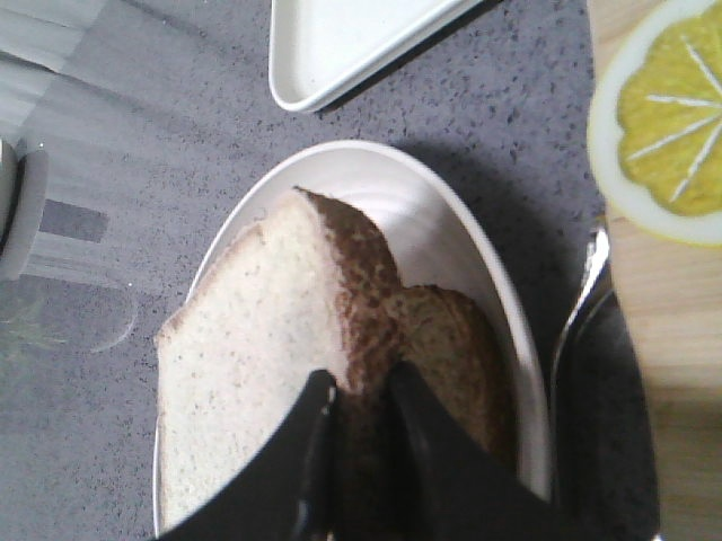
How far am I from the bread at (305, 295), measured at the fingertips, in cm? Number only.
3.0
